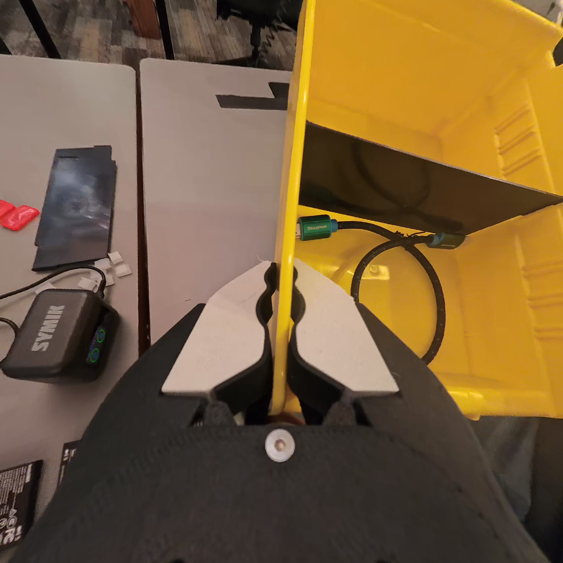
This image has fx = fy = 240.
Question: Depth of the yellow bin at (396, 101) from the viewer (m)? Digits only.
Answer: 0.227

Question: please estimate depth for the point at (223, 327)
Answer in m. Digits only.
Answer: 0.083

Question: The grey table at (206, 182) farther than the green plug at (315, 227) by (m)? Digits only.
Answer: 0.187

Question: What's the as-the-crow-flies distance from the grey table at (206, 182) to the green plug at (315, 227) (m)? Digits only.
Answer: 0.261

Question: What's farther from the viewpoint: the black divider at (426, 186) or the black charger at (57, 331)?
Answer: black charger

Question: Give me the depth of the point at (346, 30). Answer in m. Digits only.
Answer: 0.187

Question: Estimate the true distance between the black charger at (57, 331) and the yellow bin at (396, 101). Answer in m. Digits only.
Answer: 0.365

